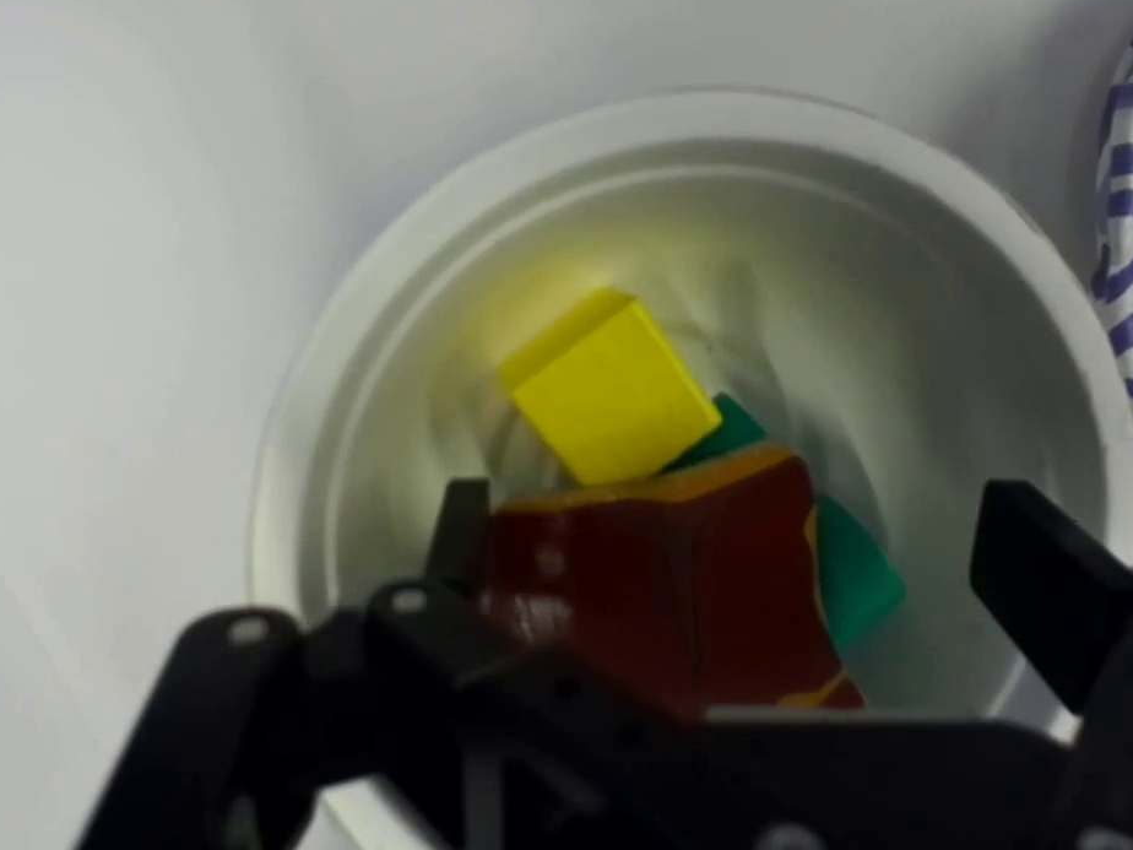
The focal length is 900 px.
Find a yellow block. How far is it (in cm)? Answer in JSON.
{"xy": [611, 400], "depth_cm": 17.9}
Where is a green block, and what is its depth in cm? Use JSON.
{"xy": [862, 584], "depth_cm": 19.0}
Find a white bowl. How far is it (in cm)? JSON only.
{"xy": [862, 296], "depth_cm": 17.9}
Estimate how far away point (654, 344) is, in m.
0.175
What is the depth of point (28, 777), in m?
0.209
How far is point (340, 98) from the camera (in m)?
0.195
